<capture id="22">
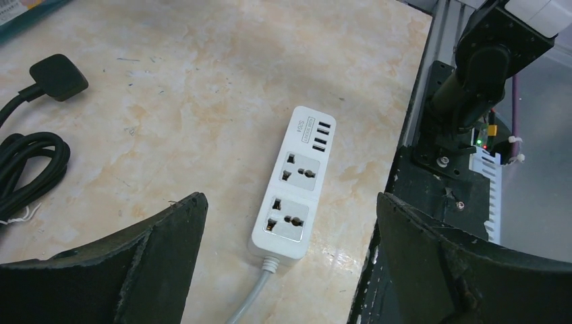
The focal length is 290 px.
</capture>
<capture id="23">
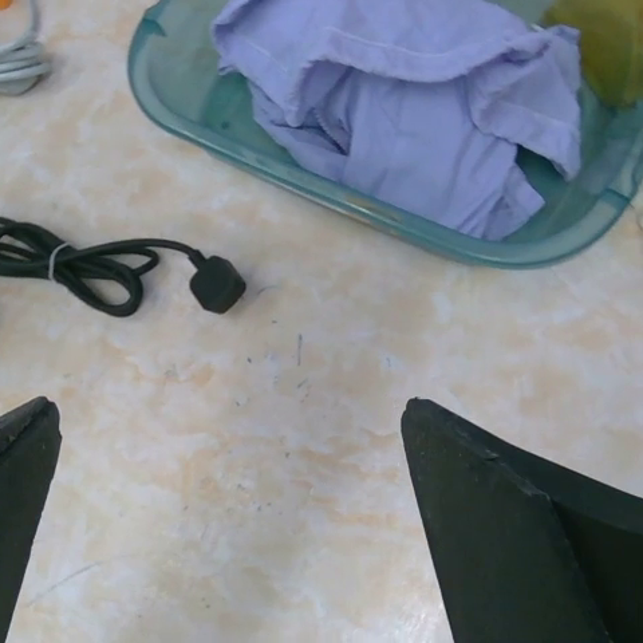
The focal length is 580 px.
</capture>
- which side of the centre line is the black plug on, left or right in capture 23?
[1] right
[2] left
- 2
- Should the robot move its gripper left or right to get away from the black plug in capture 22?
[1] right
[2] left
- 1
